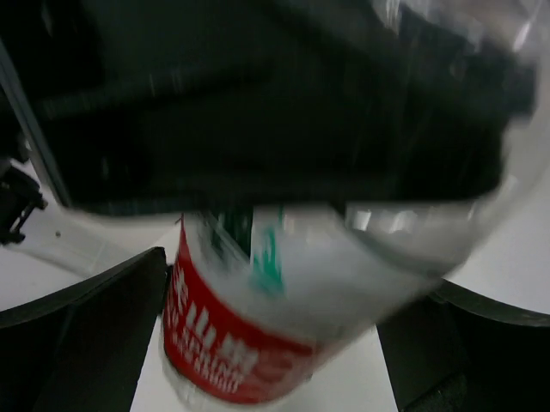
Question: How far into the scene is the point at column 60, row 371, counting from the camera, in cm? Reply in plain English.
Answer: Somewhere near 7.7 centimetres.

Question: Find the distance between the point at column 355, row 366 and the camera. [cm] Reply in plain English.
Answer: Roughly 43.0 centimetres.

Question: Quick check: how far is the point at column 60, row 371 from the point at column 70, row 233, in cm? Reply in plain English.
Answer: My estimate is 42.6 centimetres.

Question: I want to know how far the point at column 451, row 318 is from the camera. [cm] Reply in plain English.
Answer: That's 7.5 centimetres.

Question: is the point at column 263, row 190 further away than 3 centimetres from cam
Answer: Yep

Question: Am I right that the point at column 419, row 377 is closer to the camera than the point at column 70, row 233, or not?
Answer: Yep

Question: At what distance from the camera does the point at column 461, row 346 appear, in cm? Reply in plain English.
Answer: It's about 7.1 centimetres away.

